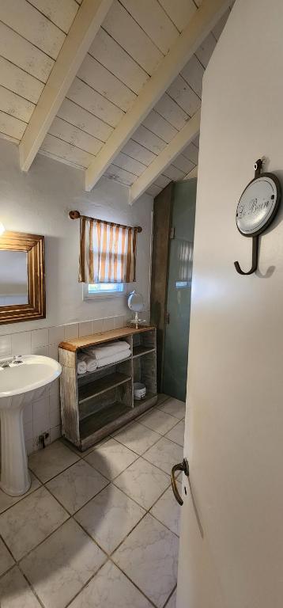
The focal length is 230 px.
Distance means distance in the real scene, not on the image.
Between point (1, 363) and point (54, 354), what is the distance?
1.35 ft

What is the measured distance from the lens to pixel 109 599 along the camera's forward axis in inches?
40.0

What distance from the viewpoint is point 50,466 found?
5.58 ft

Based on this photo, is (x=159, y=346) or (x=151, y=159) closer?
(x=151, y=159)

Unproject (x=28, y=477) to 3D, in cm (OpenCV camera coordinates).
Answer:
(-76, 117, 156)

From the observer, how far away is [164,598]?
1026mm

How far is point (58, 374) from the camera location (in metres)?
1.42

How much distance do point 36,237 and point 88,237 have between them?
1.51 feet

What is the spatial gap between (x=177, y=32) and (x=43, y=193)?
122 centimetres

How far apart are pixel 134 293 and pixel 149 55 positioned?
5.70 feet

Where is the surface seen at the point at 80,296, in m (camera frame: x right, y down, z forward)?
(-0.54, -0.07, 2.02)

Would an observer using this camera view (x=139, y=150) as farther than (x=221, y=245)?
Yes

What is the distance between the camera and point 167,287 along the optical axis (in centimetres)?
263

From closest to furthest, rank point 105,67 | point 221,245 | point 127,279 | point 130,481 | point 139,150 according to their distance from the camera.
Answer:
1. point 221,245
2. point 105,67
3. point 130,481
4. point 139,150
5. point 127,279

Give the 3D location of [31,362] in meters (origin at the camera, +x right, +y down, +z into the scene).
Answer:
(-0.76, 0.40, 1.60)

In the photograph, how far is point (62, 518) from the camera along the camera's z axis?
135 cm

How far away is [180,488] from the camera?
1.58 m

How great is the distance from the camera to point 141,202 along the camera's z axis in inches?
98.0

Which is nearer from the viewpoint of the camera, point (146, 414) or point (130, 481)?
point (130, 481)

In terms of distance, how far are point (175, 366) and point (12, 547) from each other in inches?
73.8

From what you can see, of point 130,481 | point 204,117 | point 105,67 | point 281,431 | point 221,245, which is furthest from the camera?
point 130,481

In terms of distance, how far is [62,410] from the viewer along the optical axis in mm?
1938

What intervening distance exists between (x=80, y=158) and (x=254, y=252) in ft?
6.24
